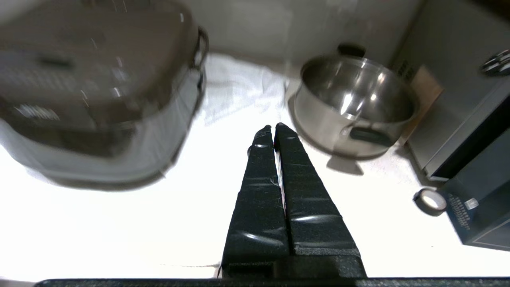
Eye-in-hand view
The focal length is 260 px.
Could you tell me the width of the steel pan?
about 0.201 m
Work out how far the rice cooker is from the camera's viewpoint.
about 0.280 m
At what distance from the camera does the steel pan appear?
about 0.608 m
